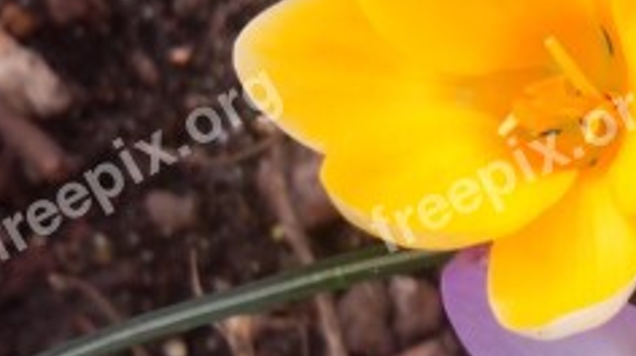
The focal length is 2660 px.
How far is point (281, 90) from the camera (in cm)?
24.5
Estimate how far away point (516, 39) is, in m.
0.254
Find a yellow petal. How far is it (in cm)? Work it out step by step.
Pixel: (437, 176)
Edge pixels: (327, 160), (569, 190)
Apparent span = √((569 − 327)² + (190 − 160)²) = 244 px
Real span ≈ 2.3 cm
Distance from the camera = focal length × real span / apparent span = 2660 × 2.3 / 244 = 25.1 cm
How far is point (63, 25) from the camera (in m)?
0.350
